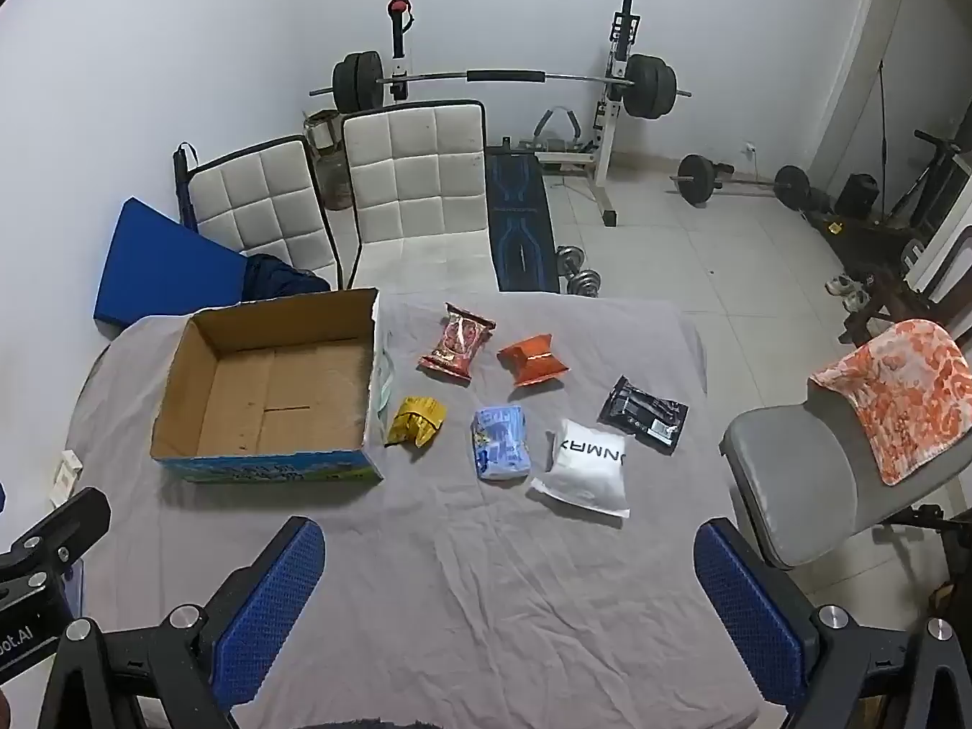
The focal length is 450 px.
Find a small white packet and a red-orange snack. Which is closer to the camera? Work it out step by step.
Small white packet: at (586, 474), depth ≈ 53.3 cm
Red-orange snack: at (534, 357), depth ≈ 63.0 cm
Compare the depths: 53.3 < 63.0
Answer: small white packet
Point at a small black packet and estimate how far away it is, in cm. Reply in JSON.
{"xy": [654, 419], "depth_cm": 61.2}
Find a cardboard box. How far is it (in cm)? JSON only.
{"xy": [270, 389], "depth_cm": 62.6}
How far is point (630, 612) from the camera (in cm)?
48.1
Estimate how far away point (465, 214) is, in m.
1.23
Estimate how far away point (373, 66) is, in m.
1.43
